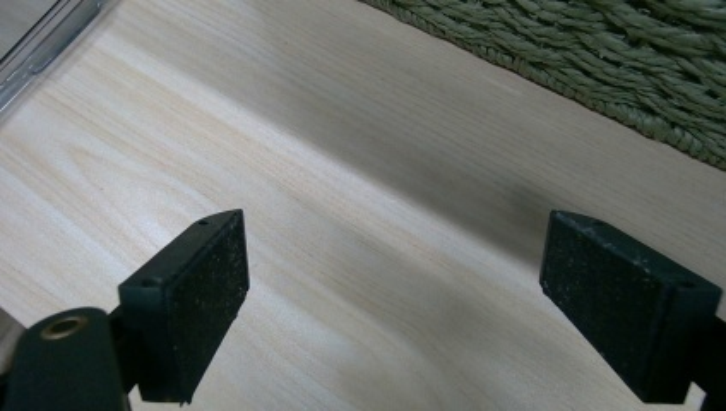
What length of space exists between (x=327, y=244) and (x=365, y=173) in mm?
29

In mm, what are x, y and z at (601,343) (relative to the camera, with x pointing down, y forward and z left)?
(28, 77, -50)

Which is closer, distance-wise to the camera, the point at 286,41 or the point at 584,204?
the point at 584,204

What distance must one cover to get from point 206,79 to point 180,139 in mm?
27

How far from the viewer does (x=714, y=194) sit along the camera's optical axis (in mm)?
125

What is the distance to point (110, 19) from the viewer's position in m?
0.162

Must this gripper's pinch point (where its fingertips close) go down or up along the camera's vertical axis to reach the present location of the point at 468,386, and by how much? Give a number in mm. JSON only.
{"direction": "down", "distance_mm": 52}

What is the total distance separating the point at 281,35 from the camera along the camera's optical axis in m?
0.152

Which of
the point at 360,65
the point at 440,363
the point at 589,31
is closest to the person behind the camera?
the point at 589,31

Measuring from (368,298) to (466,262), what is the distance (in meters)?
0.036

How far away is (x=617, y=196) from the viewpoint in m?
0.128

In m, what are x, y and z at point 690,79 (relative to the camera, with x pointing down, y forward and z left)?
(-0.035, 0.103, -0.092)

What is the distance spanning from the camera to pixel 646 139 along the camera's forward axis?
0.130 metres

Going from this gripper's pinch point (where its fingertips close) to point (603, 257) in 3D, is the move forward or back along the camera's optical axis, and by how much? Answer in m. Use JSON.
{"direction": "back", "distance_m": 0.038}

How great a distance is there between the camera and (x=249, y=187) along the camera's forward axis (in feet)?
0.468

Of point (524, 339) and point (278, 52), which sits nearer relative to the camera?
point (524, 339)

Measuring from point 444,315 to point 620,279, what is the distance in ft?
0.215

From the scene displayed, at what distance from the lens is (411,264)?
5.19 inches

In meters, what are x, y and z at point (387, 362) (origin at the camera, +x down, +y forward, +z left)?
(0.054, 0.127, -0.009)

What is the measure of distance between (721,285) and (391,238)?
108mm

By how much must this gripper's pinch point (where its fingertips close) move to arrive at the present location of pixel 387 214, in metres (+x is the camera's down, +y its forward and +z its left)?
(-0.005, 0.023, -0.001)

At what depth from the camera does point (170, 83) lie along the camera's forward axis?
15.3cm

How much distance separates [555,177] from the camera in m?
0.131

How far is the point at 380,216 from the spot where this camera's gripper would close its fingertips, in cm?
2.4

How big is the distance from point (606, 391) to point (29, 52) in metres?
0.261

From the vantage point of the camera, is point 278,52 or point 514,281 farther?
point 278,52

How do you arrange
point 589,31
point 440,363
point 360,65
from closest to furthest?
point 589,31
point 440,363
point 360,65
